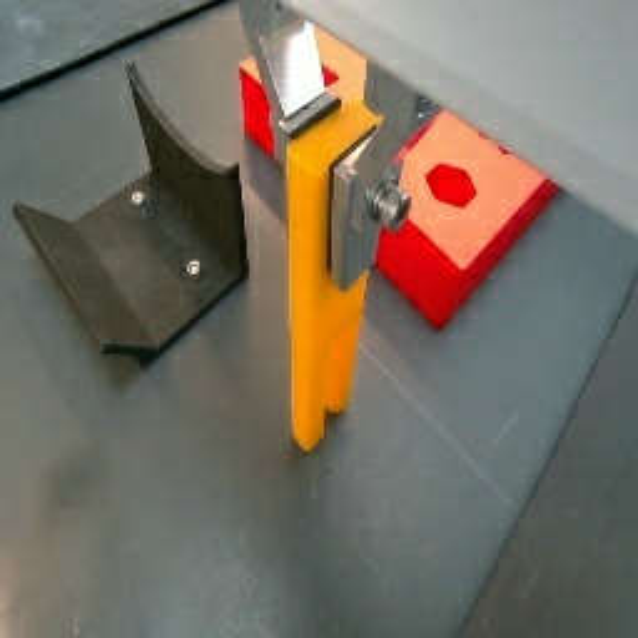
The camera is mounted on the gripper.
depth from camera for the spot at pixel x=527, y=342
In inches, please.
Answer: Roughly 10.8 in from the viewpoint.
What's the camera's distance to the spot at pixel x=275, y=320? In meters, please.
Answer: 0.274 m.
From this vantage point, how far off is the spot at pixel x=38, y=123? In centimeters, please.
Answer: Maybe 36.0 cm.
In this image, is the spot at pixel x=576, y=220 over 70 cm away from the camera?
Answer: nope
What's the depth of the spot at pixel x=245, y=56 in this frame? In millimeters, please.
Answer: Around 429 mm.
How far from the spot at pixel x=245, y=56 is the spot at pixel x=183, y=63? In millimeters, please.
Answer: roughly 68 mm
